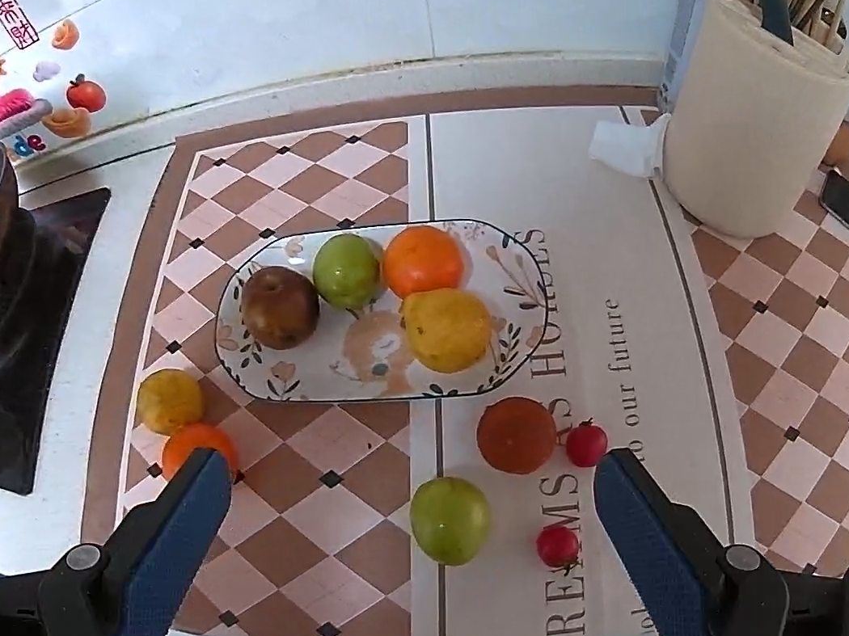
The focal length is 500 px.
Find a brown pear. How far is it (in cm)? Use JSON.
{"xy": [279, 307], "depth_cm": 37.2}
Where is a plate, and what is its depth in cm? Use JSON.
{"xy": [520, 285], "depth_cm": 40.0}
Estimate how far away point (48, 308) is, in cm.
48.8
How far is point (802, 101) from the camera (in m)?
0.263
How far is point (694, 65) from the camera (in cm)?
34.5
